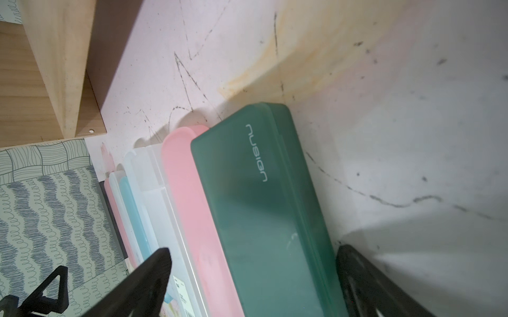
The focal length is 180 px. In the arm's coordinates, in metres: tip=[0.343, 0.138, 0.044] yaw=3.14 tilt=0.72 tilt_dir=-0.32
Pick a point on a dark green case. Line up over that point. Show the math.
Dark green case: at (261, 206)
Spot straight below the gripper: (257, 251)
Gap right in the image: about 0.002 m
Gap up in the image: about 0.027 m
Image right, in the arm's axes = (cos(yaw), sin(yaw)) = (cos(3.14), sin(3.14)) = (-1.000, 0.002)
Image up, in the arm's axes = (-sin(yaw), cos(yaw)) = (-0.002, -1.000)
Move = gap right * image right + gap up * image up = 0.002 * (-1.000, 0.002) + 0.027 * (-0.002, -1.000) = (-0.002, -0.027) m
Target = tip + move = (0.343, 0.138) + (-0.002, -0.027) = (0.341, 0.111) m
Distance to move = sqrt((-0.002)^2 + (-0.027)^2) = 0.027 m
Lined up already (within 0.02 m)? 0.027 >= 0.02, so no
